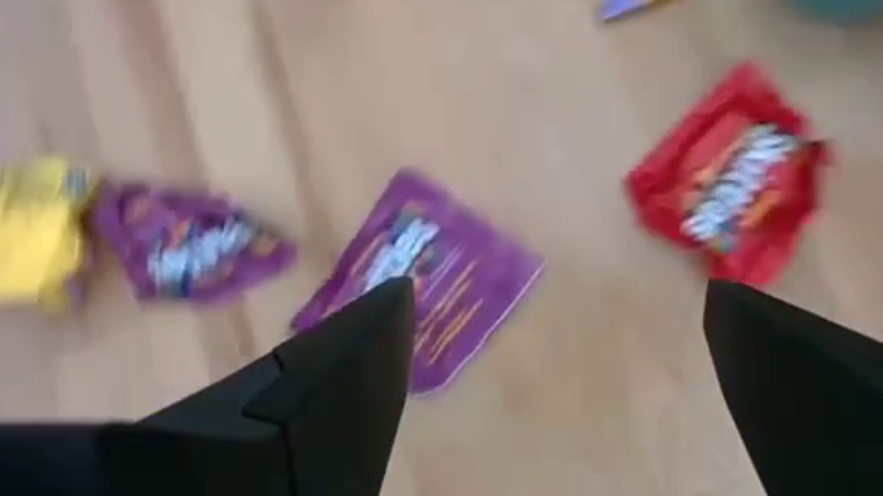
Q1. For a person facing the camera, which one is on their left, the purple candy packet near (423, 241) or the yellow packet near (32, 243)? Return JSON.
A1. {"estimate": "the purple candy packet"}

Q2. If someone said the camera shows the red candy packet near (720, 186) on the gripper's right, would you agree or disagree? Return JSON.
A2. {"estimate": "agree"}

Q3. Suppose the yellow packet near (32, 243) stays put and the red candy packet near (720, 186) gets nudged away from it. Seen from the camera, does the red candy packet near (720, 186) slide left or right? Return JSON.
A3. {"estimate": "right"}

